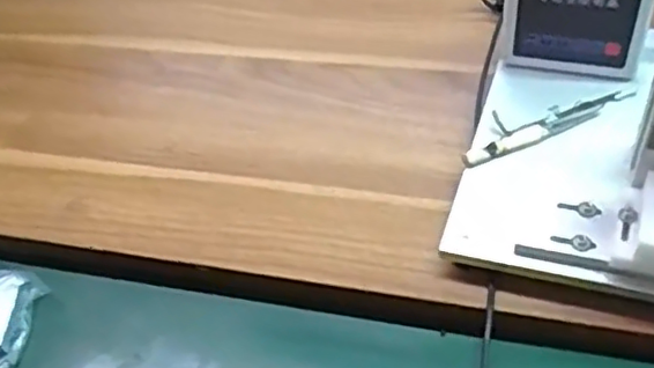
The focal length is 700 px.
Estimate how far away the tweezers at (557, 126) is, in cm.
54.5
